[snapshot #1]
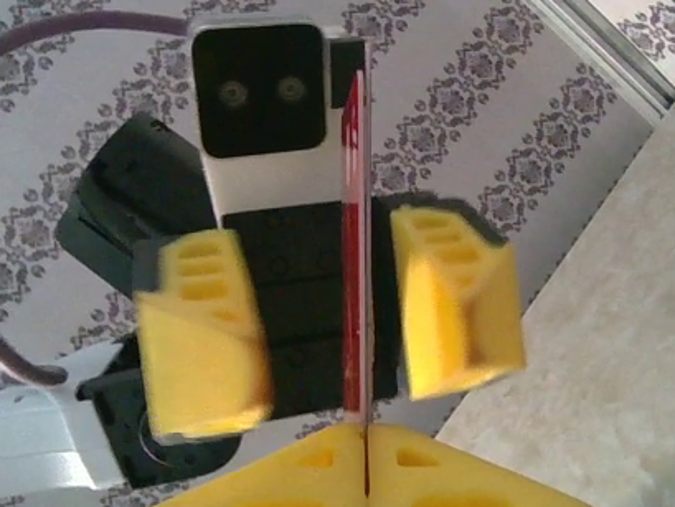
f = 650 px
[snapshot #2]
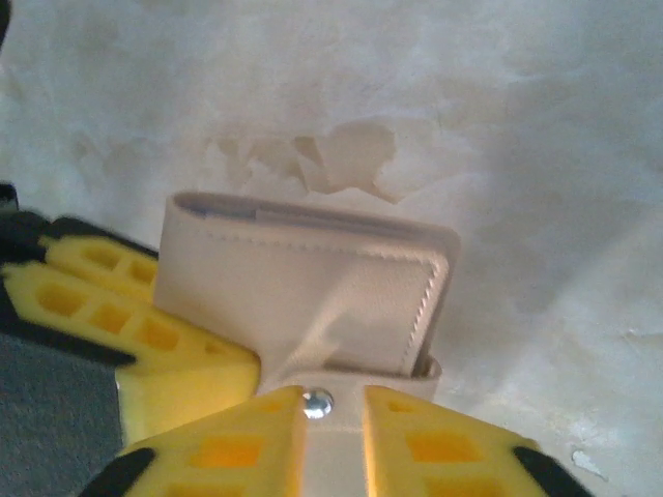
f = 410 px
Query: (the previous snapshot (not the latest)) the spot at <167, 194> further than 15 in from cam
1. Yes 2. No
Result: 2
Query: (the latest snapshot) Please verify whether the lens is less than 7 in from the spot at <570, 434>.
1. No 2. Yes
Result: 2
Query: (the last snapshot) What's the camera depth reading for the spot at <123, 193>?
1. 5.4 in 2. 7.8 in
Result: 2
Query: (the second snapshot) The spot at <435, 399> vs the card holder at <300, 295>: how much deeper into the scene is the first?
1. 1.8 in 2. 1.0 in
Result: 1
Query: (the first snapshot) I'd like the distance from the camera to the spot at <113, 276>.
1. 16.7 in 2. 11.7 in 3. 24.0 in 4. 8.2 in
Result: 2
